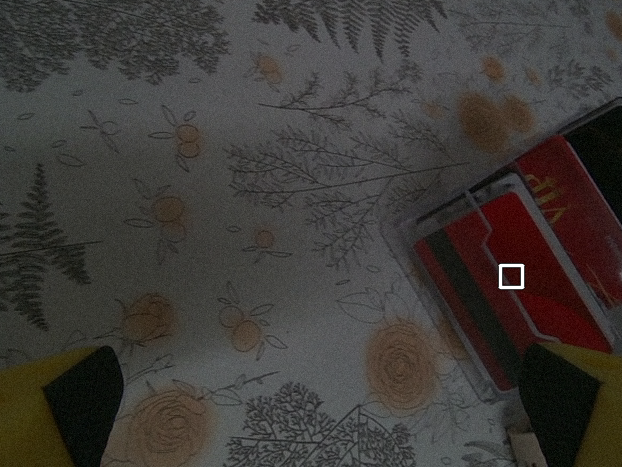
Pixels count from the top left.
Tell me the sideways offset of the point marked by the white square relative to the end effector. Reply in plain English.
The arm's lateral step to align the jaws with the point marked by the white square is 9.0 cm to the right.
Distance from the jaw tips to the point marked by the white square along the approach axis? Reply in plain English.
For the fingertips to be even with the point marked by the white square, the arm must advance 9.0 cm.
